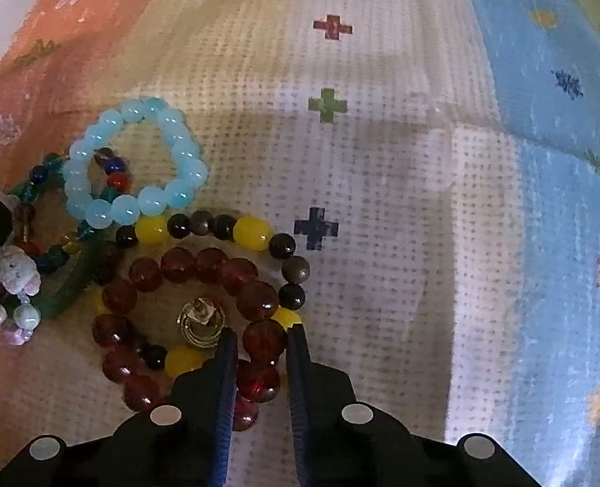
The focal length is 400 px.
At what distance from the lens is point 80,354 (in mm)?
135

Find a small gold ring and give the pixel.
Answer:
[198, 325]

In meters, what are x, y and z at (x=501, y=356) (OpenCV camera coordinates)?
(0.075, 0.041, 0.129)

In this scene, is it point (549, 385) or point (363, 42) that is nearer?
point (549, 385)

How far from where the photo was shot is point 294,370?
3.92 inches

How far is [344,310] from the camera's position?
136 mm

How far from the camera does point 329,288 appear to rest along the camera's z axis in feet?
0.457

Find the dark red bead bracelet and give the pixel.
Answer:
[205,269]

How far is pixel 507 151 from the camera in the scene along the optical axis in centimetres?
15.2

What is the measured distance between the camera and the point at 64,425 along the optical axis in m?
0.125

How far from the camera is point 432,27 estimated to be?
184 millimetres

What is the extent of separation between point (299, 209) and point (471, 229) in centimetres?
6.8

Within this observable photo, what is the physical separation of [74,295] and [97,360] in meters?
0.029

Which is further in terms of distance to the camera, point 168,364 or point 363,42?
point 363,42

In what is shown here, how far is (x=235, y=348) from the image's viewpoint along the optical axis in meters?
0.111

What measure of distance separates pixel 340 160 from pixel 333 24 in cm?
8.6

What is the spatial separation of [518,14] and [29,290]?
30.7 cm

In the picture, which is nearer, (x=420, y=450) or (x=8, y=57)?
(x=420, y=450)

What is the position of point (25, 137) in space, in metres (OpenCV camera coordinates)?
(-0.148, -0.059, 0.172)
